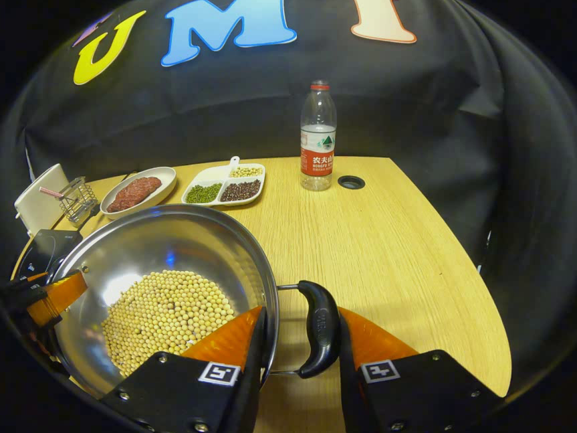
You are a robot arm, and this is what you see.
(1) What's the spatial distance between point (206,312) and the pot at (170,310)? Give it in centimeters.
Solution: Roughly 5 cm in a straight line.
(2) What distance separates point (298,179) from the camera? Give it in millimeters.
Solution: Close to 435 mm.
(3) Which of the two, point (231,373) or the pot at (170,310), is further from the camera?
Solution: The pot at (170,310) is deeper.
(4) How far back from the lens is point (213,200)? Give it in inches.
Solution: Somewhere near 15 in.
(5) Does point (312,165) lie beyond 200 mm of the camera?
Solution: Yes.
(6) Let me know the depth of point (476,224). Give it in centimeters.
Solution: 46 cm or so.
